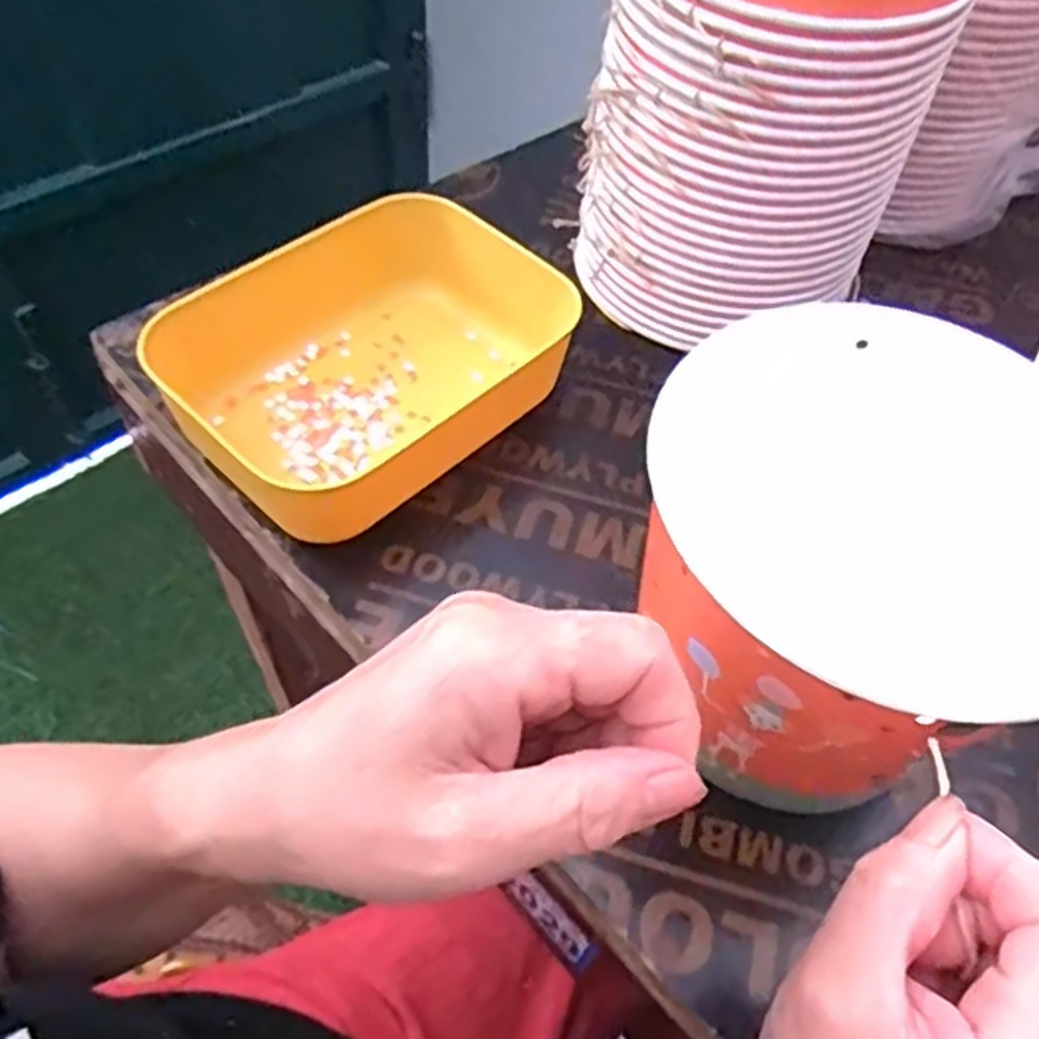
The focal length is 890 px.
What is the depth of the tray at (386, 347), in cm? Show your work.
Endpoints: (207, 459), (515, 241)
True size ≈ 19.0 cm
Apparent size = √((515 − 207)² + (459 − 241)²) = 377 px
Distance = focal length × true size ÷ apparent size = 890 × 19.0 ÷ 377 = 44.9 cm
